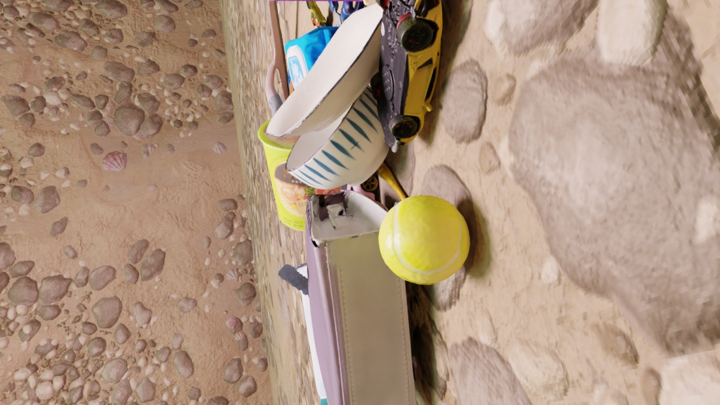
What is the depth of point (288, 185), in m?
0.675
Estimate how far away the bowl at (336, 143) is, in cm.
59.6
